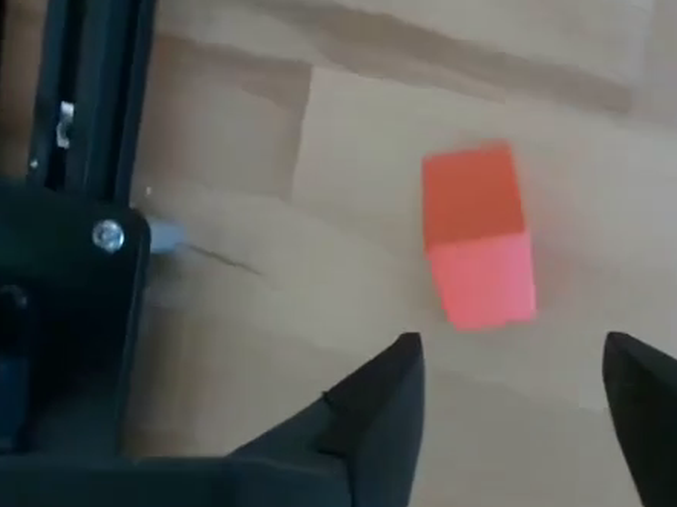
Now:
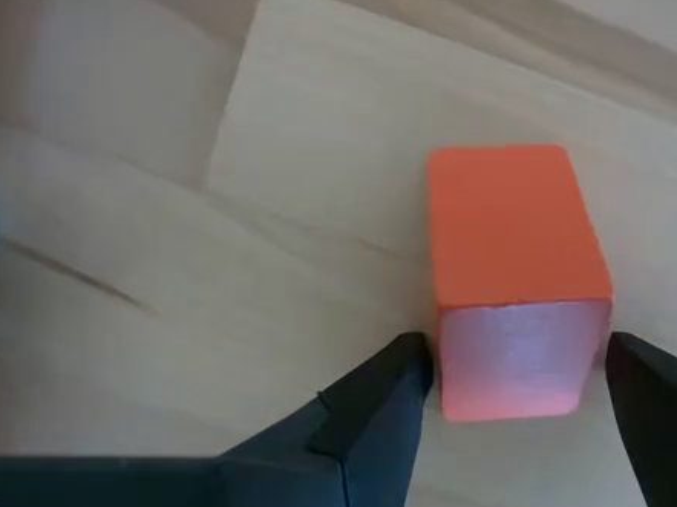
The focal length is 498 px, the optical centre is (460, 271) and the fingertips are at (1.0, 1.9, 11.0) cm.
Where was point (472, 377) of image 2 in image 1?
[459, 291]
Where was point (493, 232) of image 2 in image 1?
[459, 205]
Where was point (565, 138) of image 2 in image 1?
[511, 139]
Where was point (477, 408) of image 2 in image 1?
[469, 317]
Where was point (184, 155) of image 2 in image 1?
[278, 182]
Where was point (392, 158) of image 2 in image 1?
[400, 167]
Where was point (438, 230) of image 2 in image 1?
[427, 208]
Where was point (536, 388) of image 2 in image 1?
[503, 299]
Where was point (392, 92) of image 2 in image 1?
[395, 126]
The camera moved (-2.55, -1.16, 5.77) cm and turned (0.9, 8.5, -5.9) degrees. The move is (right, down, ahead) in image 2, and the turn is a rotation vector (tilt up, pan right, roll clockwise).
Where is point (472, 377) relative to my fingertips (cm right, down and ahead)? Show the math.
In image 1: (459, 291)
Lens distortion: small
Without the rotation = (459, 291) rotated by (-0.9, -8.5, 5.9) degrees = (382, 295)
Shift in x = 382 − 472 = -90 px
Pixels from centre = 382 − 460 = -78 px
Depth = (focal length × move right − pixels from centre × move ahead) / shift = (498 × (-2.55) − (-78) × 5.77) / (-90) = (-1269.9 − (-450.06)) / (-90) = -819.84 / (-90) = 9.1 cm
Right of the camera = (x − centre x) × depth / focal length = (472 − 460) × 9.1 / 498 = 0.2 cm
Down from the camera = (y − centre y) × depth / focal length = (377 − 271) × 9.1 / 498 = 1.9 cm
Offset = (right, down, depth) − fingertips = (0.2, 1.9, 9.1) − (1.0, 1.9, 11.0) = (-0.8, 0.0, -1.9) cm
Would closing now pinch that exact spot? yes
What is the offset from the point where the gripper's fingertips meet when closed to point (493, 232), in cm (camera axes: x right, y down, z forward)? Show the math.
In image 1: (459, 205)
Lens distortion: small
Without the rotation = (459, 205) rotated by (-0.9, -8.5, 5.9) degrees = (391, 209)
Shift in x = 391 − 493 = -102 px
Pixels from centre = 391 − 460 = -69 px
Depth = (focal length × move right − pixels from centre × move ahead) / shift = (498 × (-2.55) − (-69) × 5.77) / (-102) = (-1269.9 − (-398.13)) / (-102) = -871.77 / (-102) = 8.5 cm
Right of the camera = (x − centre x) × depth / focal length = (493 − 460) × 8.5 / 498 = 0.6 cm
Down from the camera = (y − centre y) × depth / focal length = (232 − 271) × 8.5 / 498 = -0.7 cm
Offset = (right, down, depth) − fingertips = (0.6, -0.7, 8.5) − (1.0, 1.9, 11.0) = (-0.4, -2.6, -2.5) cm
Would closing now pinch that exact spot? no
